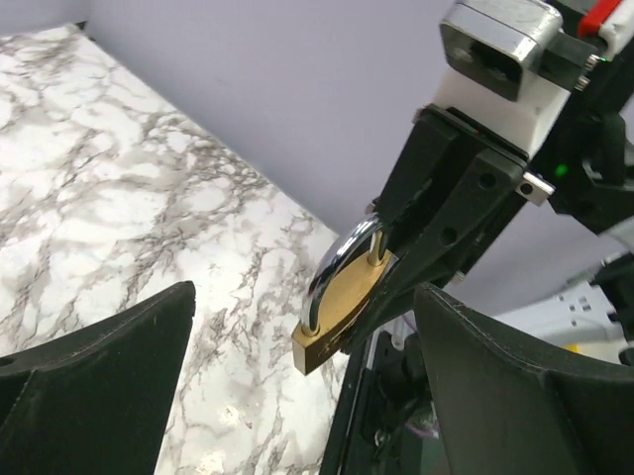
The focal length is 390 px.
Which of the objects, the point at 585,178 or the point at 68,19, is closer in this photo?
the point at 585,178

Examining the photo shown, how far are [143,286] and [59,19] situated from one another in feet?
1.699

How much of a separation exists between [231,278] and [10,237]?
0.264 metres

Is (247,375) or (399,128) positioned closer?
(247,375)

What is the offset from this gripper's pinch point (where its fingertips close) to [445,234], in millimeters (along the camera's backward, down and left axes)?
(-47, -23, -70)

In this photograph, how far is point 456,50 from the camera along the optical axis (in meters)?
0.172

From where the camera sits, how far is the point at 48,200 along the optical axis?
0.471 meters

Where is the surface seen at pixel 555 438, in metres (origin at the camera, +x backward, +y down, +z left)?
(-0.061, 0.032, -0.038)

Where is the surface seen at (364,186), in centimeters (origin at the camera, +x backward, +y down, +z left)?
(-75.4, -10.8, -8.6)

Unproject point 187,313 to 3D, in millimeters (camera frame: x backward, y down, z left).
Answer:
(-142, 26, 49)

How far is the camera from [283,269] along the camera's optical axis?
642 mm

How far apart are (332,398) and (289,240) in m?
0.274

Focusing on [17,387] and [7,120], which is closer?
[17,387]

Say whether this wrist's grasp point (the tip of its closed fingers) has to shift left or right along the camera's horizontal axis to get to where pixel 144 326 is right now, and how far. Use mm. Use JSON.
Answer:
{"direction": "left", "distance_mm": 42}

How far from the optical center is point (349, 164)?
0.736 metres

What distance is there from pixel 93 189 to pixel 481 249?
1.639ft

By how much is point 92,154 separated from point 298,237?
0.348 m

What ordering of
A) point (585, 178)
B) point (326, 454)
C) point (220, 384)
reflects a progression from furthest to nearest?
point (326, 454)
point (220, 384)
point (585, 178)

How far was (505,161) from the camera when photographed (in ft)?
0.583

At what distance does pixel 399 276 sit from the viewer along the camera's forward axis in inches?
7.92

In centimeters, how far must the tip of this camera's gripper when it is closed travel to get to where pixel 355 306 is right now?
5.7

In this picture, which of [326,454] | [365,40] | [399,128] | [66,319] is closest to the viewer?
[66,319]

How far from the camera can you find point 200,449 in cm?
41.6

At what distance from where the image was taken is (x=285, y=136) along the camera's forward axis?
73.8cm

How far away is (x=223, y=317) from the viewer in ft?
1.721

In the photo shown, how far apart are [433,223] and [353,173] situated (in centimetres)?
56.4

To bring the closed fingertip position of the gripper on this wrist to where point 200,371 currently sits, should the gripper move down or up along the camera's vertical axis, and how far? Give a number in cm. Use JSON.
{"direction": "down", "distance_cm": 13.7}
